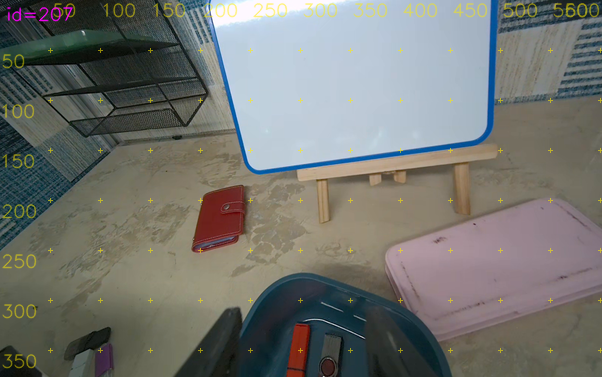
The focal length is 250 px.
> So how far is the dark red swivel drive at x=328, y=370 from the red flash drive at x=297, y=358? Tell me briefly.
About 1.3 in.
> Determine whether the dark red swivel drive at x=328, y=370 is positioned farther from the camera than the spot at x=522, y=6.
No
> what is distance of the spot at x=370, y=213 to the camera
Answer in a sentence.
It's about 14.2 in away.
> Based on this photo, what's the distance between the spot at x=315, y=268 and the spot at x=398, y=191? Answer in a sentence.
It's about 6.5 in.
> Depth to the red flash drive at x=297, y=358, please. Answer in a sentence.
The depth is 9.9 in.
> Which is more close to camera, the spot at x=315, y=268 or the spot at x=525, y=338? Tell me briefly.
The spot at x=525, y=338.
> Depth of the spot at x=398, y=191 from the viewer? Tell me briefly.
Depth: 14.8 in.
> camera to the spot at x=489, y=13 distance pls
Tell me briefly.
Somewhere near 9.3 in.
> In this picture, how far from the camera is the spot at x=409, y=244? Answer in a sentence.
The depth is 11.1 in.
